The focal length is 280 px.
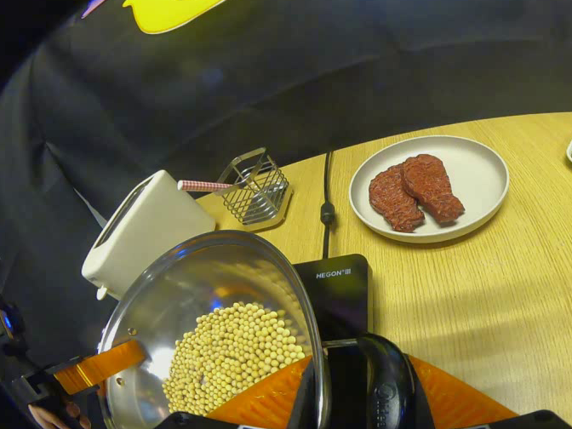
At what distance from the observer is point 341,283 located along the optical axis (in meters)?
0.23

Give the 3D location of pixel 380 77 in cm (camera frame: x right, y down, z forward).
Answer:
(14.8, -29.0, 42.1)

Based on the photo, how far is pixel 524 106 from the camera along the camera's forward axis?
1.128 ft

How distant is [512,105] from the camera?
35.5cm

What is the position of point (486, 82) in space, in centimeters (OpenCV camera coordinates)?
(33.7, -29.8, 35.1)

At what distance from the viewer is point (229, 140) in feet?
1.92

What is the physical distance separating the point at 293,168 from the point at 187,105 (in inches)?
11.53

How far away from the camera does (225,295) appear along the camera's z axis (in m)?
0.23

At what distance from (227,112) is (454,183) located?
1.500 feet

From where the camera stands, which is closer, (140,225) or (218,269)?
(218,269)

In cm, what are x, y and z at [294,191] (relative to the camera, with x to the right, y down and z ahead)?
(1.5, -4.6, 49.1)

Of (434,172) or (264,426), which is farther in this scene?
(434,172)

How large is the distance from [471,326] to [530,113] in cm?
49.8

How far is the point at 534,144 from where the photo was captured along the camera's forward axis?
28.2 cm

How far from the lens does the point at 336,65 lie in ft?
1.40

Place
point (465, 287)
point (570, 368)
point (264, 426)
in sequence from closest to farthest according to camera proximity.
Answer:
point (264, 426)
point (570, 368)
point (465, 287)

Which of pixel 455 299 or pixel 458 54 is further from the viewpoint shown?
pixel 458 54

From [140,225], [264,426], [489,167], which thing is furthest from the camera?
[140,225]

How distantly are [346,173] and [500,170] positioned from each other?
25.1 centimetres

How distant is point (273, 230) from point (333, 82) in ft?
1.05

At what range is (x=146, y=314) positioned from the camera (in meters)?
0.24

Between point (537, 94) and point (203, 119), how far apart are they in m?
0.69

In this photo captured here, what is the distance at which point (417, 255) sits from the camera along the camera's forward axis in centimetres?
27.1
